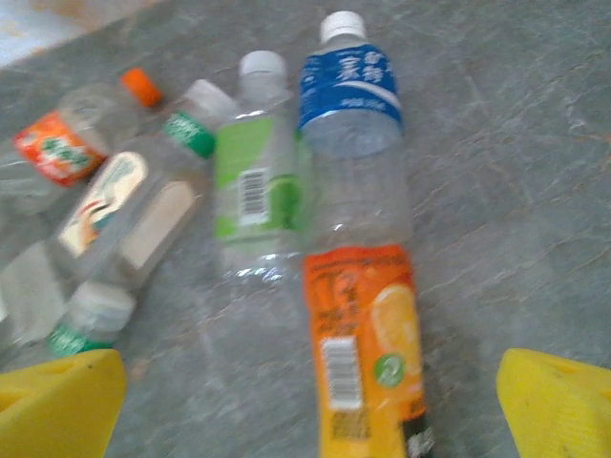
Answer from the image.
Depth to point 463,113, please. Point 463,113 sits about 25.6 centimeters away.
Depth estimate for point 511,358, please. Close to 8.9 centimeters.
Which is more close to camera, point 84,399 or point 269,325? Point 84,399 is nearer.
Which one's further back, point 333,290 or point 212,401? It's point 212,401.
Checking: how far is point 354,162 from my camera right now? Depth: 21.0 centimeters.
